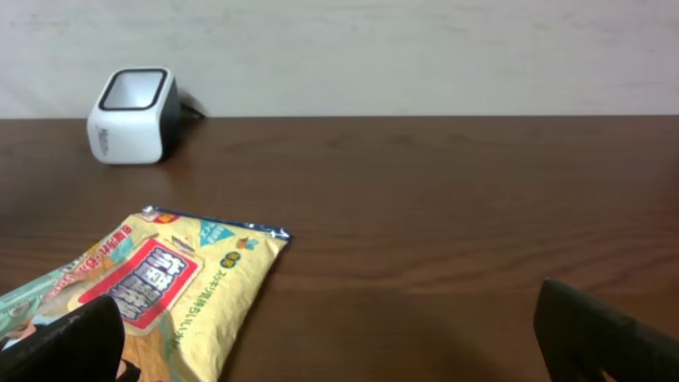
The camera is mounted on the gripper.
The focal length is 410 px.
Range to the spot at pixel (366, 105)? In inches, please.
Depth: 24 inches.
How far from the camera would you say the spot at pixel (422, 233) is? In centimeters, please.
It's 38 centimeters away.
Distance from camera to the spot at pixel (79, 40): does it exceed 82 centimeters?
nope
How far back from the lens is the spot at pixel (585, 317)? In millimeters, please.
82 millimeters or so.
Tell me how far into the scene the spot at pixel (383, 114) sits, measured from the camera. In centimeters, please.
Around 61 centimeters.
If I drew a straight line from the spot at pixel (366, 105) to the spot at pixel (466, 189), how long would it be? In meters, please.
My estimate is 0.23 meters.
